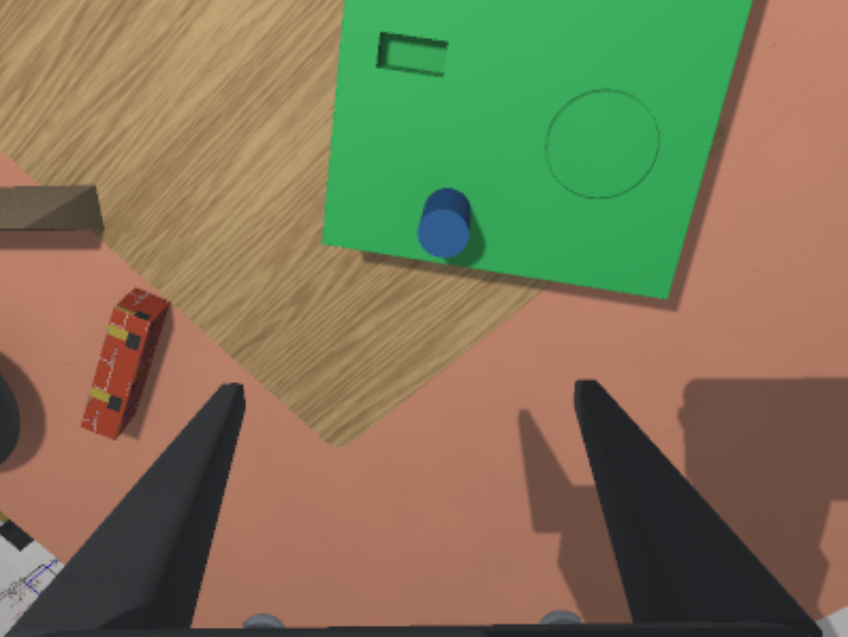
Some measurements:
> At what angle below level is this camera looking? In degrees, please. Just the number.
64
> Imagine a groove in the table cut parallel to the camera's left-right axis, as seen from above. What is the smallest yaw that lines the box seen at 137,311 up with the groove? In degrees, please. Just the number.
67
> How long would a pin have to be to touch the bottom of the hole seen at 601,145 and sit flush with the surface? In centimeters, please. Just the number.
0.3
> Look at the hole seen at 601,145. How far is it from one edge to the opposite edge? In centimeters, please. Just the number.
5.4
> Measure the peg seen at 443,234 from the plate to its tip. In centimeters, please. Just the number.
3.5
